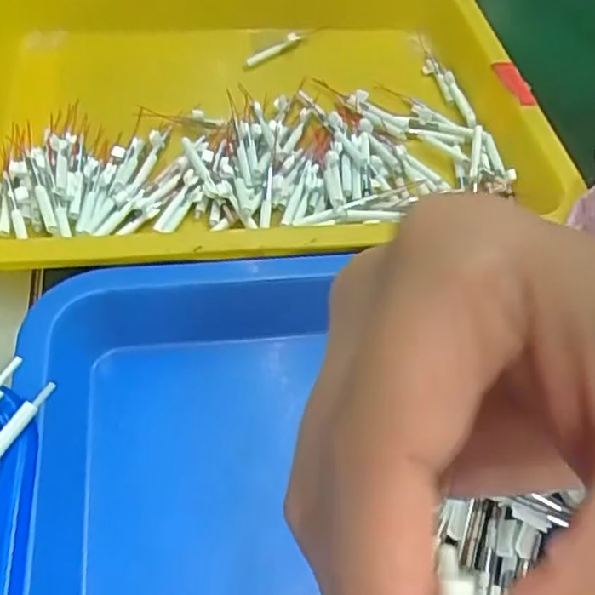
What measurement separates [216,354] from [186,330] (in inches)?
0.69

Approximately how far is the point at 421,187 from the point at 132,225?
154 mm

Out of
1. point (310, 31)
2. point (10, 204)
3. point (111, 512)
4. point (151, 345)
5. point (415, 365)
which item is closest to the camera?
point (415, 365)

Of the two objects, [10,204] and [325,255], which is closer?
[325,255]

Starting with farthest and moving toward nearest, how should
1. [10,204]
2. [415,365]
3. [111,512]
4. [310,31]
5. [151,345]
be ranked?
[310,31] → [10,204] → [151,345] → [111,512] → [415,365]

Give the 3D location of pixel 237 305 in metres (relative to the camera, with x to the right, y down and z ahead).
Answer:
(-0.027, 0.004, 0.298)

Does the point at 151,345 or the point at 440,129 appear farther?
the point at 440,129

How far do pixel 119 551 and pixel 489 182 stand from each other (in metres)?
0.275

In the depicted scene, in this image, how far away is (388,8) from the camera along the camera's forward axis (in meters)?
0.486

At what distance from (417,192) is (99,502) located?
223mm

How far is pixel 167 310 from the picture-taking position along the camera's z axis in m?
0.292

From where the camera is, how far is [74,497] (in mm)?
258

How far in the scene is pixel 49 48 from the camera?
46.0 centimetres

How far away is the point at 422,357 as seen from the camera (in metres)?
0.092

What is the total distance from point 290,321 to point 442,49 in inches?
10.83

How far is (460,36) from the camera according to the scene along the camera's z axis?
467mm

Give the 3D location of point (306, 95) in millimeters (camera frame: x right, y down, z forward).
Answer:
(6, -126, 422)

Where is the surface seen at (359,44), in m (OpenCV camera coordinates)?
(0.045, -0.184, 0.495)

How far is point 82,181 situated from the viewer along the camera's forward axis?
1.155 feet

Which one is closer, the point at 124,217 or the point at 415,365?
the point at 415,365

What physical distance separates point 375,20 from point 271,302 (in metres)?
0.283

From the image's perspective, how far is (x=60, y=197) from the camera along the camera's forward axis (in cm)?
33.4

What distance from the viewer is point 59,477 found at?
0.851 ft
